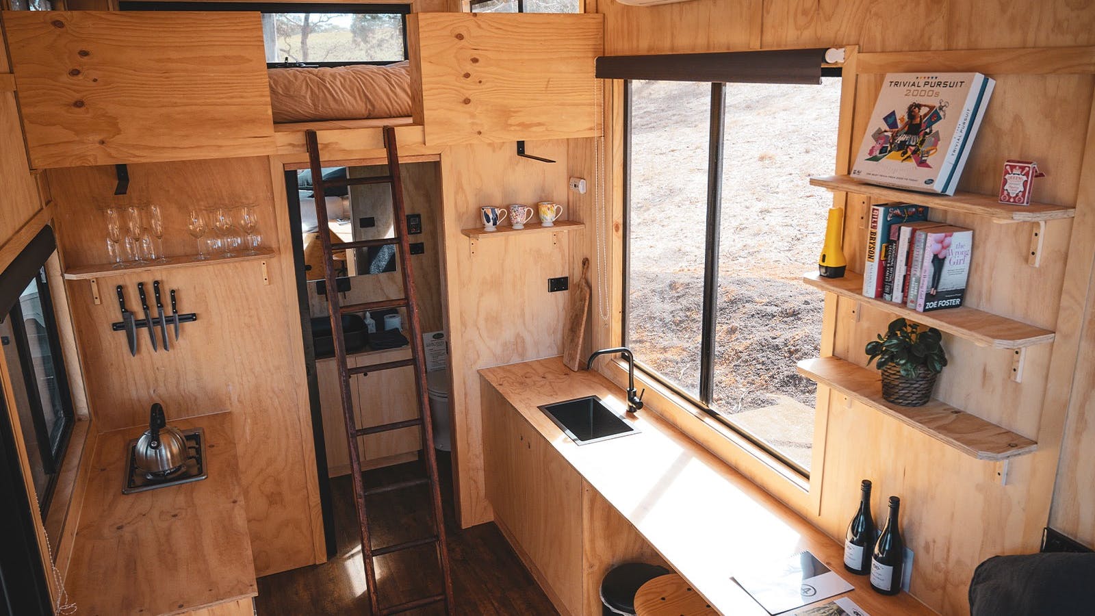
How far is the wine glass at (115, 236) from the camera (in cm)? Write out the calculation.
Edge pixels: (111, 207), (117, 266)
Physical size across the line of sight ≈ 24.7 cm
Size in pixels = √((117 - 111)² + (266 - 207)²) = 59 px
Focal length ≈ 800 px
Depth = focal length · physical size / size in pixels = 800 · 24.7 / 59 = 334.9 cm
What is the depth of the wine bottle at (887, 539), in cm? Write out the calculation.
Edge pixels: (893, 496), (884, 595)
Physical size across the line of sight ≈ 29.4 cm
Size in pixels = √((893 - 884)² + (595 - 496)²) = 99 px
Depth = focal length · physical size / size in pixels = 800 · 29.4 / 99 = 237.6 cm
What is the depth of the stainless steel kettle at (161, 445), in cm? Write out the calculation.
Edge pixels: (159, 403), (160, 477)
Physical size across the line of sight ≈ 29.7 cm
Size in pixels = √((160 - 159)² + (477 - 403)²) = 74 px
Depth = focal length · physical size / size in pixels = 800 · 29.7 / 74 = 321.1 cm
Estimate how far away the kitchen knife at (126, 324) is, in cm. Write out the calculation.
Edge pixels: (120, 285), (136, 354)
Physical size across the line of sight ≈ 31.6 cm
Size in pixels = √((136 - 120)² + (354 - 285)²) = 71 px
Depth = focal length · physical size / size in pixels = 800 · 31.6 / 71 = 356.1 cm
